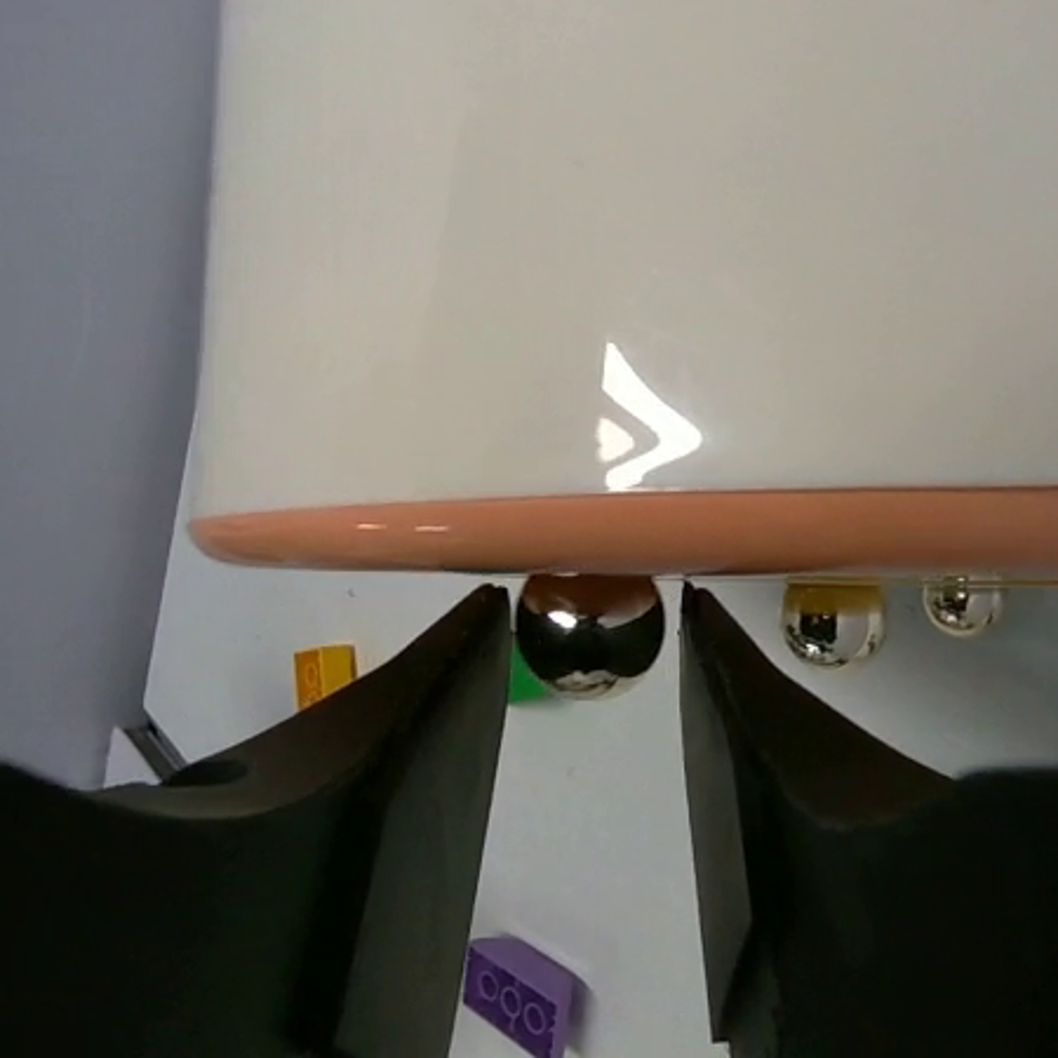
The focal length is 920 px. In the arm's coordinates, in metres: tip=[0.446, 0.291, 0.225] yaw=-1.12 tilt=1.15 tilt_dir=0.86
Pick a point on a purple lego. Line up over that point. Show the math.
Purple lego: pixel (520, 988)
Where the gripper would land: (790, 610)
Offset right in the image ≈ -0.224 m
Offset up in the image ≈ -0.175 m
Image right, in the arm's axes = (cos(yaw), sin(yaw)) = (cos(-1.12), sin(-1.12)) = (0.436, -0.900)
Image up, in the arm's axes = (-sin(yaw), cos(yaw)) = (0.900, 0.436)
Move = offset right × image right + offset up × image up = -0.224 × (0.436, -0.900) + (-0.175) × (0.900, 0.436) = (-0.255, 0.125) m
New position = tip + move = (0.446, 0.291) + (-0.255, 0.125) = (0.191, 0.416) m
Distance to move = √((-0.255)² + 0.125²) = 0.284 m
Lined up before the move (within 0.02 m)? 0.284 ≥ 0.02, so no
